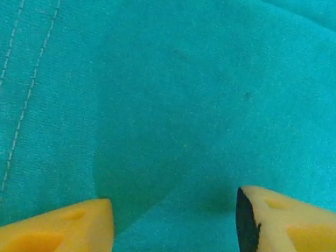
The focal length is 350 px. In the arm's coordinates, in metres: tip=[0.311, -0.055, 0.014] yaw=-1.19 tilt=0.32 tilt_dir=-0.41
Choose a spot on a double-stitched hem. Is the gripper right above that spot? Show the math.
Double-stitched hem: pixel (16, 59)
Spot straight below the gripper: (172, 202)
Offset right in the picture ~ -0.036 m
Offset up in the picture ~ 0.041 m
Picture right, in the arm's axes = (cos(yaw), sin(yaw)) = (cos(-1.19), sin(-1.19)) = (0.372, -0.928)
Picture up, in the arm's axes = (-sin(yaw), cos(yaw)) = (0.928, 0.372)
Move = offset right * picture right + offset up * picture up = -0.036 * (0.372, -0.928) + 0.041 * (0.928, 0.372) = (0.025, 0.049) m
Target = tip + move = (0.311, -0.055) + (0.025, 0.049) = (0.336, -0.006) m
Distance to move = sqrt(0.025**2 + 0.049**2) = 0.055 m
Lined up (within 0.02 m)? 0.055 >= 0.02, so no
